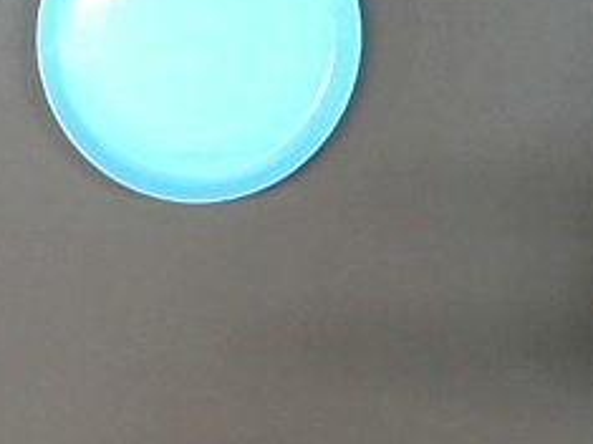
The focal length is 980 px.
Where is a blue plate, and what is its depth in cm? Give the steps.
Pixel: (200, 6)
Opposite edges: (39, 37), (359, 37)
Apparent size = 359 - 39 = 320 px
Real size ≈ 18.4 cm
Depth = focal length × real size / apparent size = 980 × 18.4 / 320 = 56.4 cm
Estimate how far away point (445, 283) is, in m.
0.596
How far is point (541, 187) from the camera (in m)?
0.580
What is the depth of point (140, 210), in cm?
59.9
